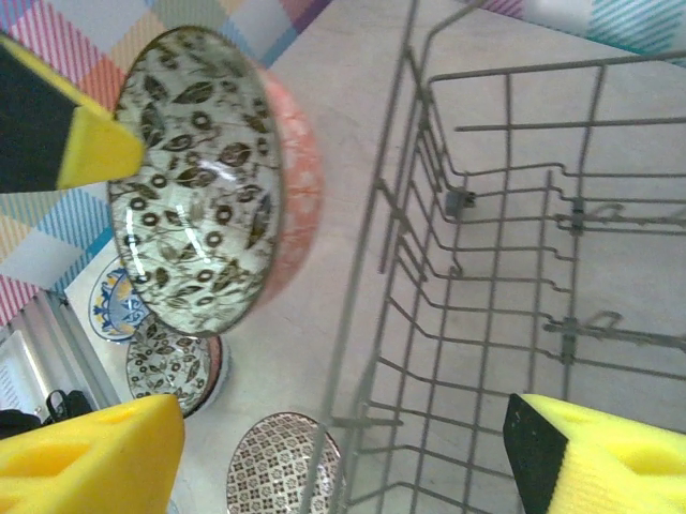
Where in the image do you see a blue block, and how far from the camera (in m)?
I can't find the blue block in this picture.
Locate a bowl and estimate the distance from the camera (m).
(x=198, y=177), 0.21 metres
